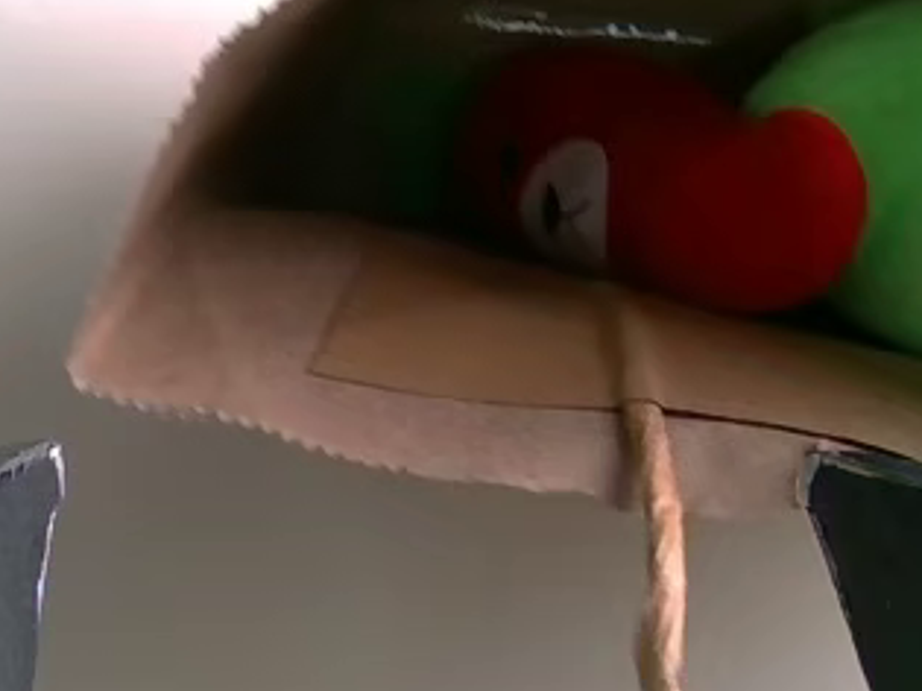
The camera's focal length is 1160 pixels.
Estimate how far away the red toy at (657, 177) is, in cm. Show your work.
Actual size ≈ 6.5 cm
Opposite edges: (466, 115), (856, 243)
Size in the image = sqrt((856 - 466)^2 + (243 - 115)^2) = 410 px
Depth = focal length * actual size / size in the image = 1160 * 6.5 / 410 = 18.4 cm
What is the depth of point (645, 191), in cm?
17.5
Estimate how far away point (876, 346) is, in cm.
17.5
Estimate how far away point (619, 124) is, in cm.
18.2
